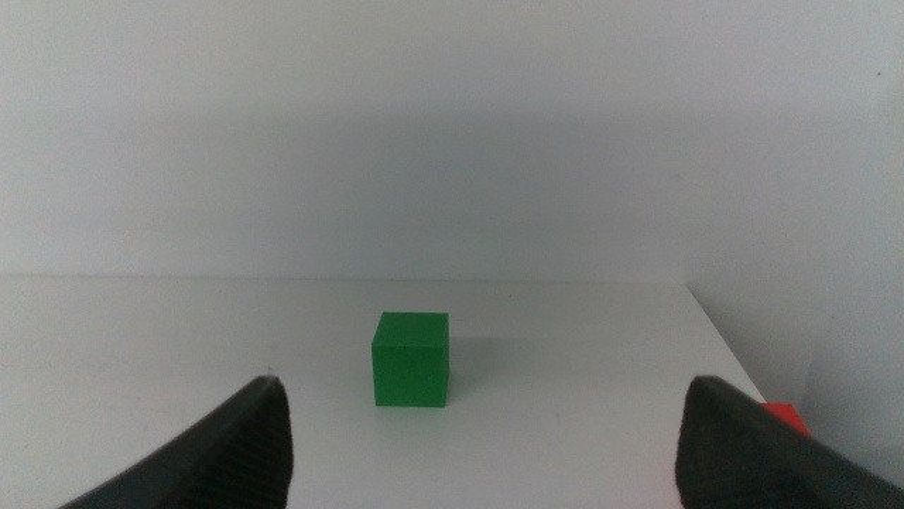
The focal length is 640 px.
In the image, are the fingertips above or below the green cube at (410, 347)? Below
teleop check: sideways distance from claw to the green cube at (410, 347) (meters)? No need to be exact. Left: 0.04 m
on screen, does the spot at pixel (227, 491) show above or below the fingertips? Below
